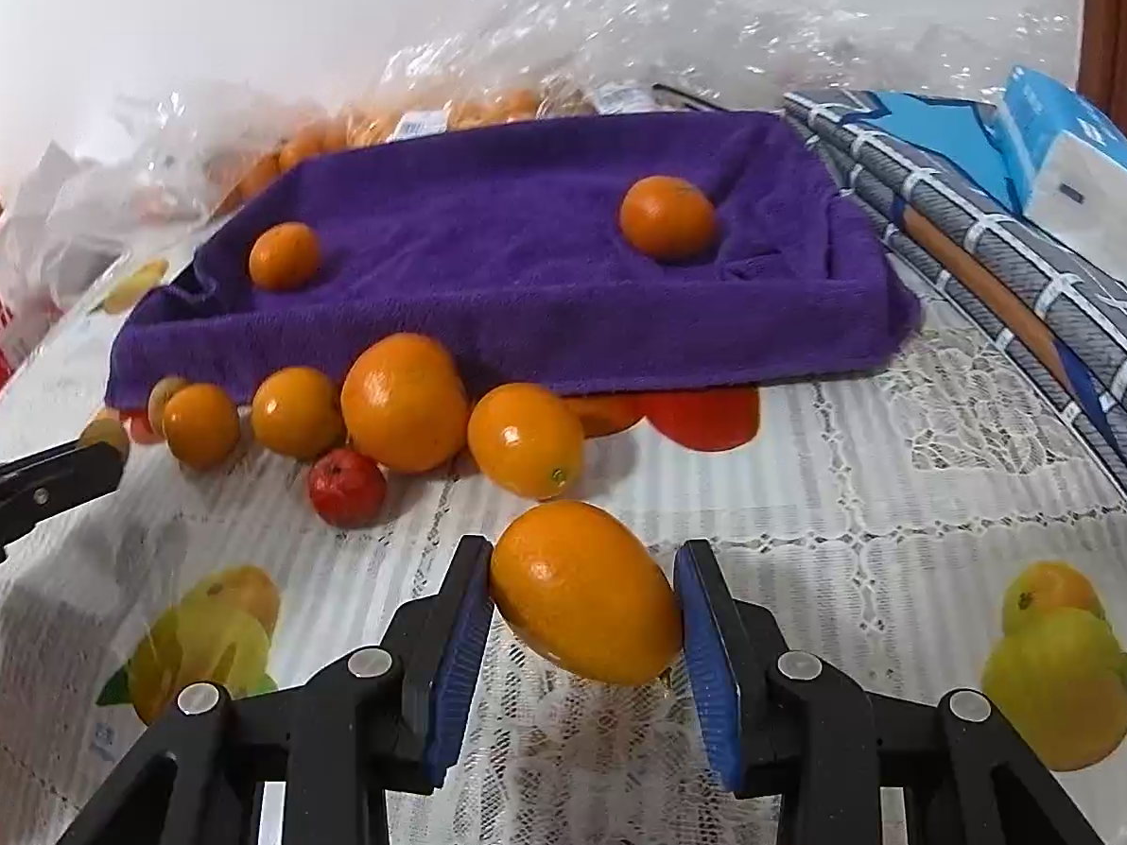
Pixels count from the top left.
Question: If the small red fruit seen at <345, 486> is tapped gently on its right side as the camera sees it, so it shifts a bit, are the orange seen at <576, 583> and the small red fruit seen at <345, 486> further apart or closer together afterwards?
Answer: further apart

Question: If the small red fruit seen at <345, 486> were shoved straight toward the orange seen at <576, 583>, which way would it slide in the camera's view, left or right?
Answer: right

